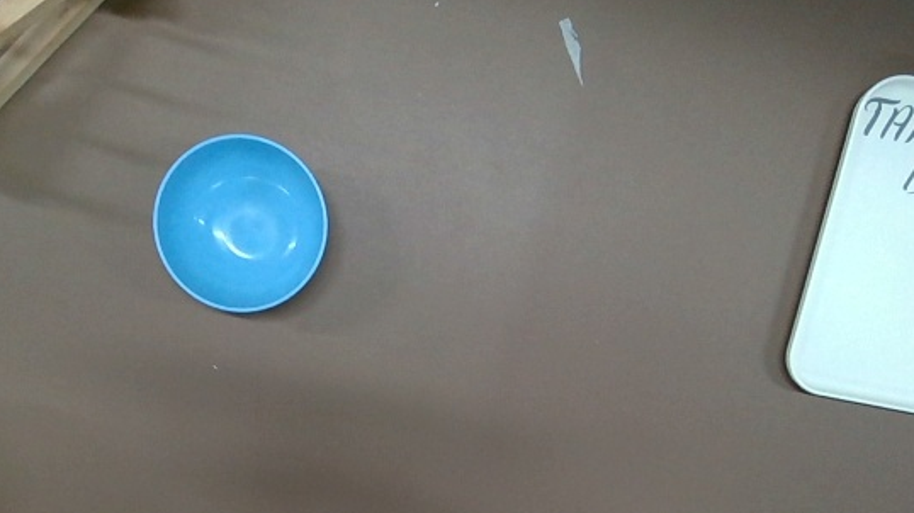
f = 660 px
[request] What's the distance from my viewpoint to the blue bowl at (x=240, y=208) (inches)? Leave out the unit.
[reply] 21.1
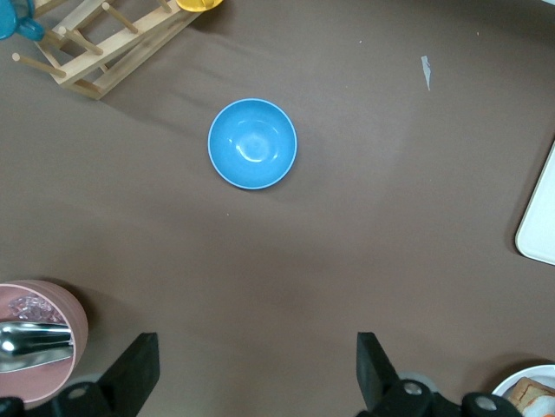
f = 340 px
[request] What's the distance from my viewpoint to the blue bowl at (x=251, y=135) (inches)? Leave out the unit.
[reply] 21.1
